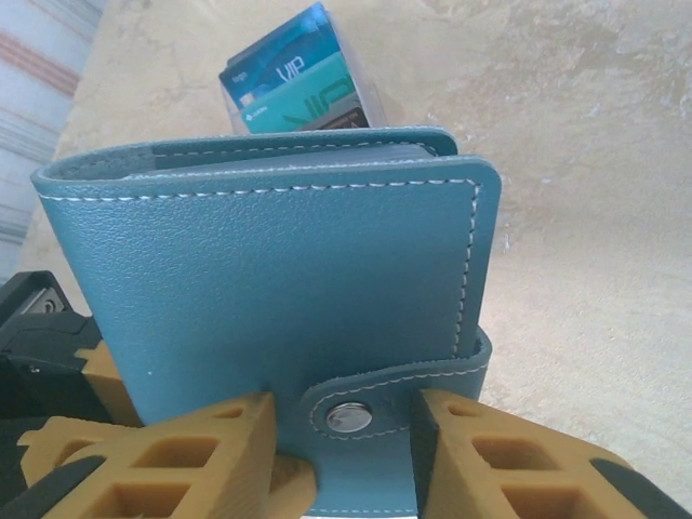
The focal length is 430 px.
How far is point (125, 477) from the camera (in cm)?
5.9
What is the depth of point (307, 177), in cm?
6.4
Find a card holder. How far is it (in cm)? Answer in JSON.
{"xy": [306, 267], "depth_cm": 7.2}
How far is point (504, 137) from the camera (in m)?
0.292
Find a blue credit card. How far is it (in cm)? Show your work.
Position in the image: (304, 42)
Edges: (226, 88), (331, 25)
Span in pixels = √((331 − 226)² + (88 − 25)²) = 122 px
Actual span ≈ 9.3 cm
Depth = focal length × actual span ÷ span in pixels = 430 × 9.3 ÷ 122 = 32.8 cm
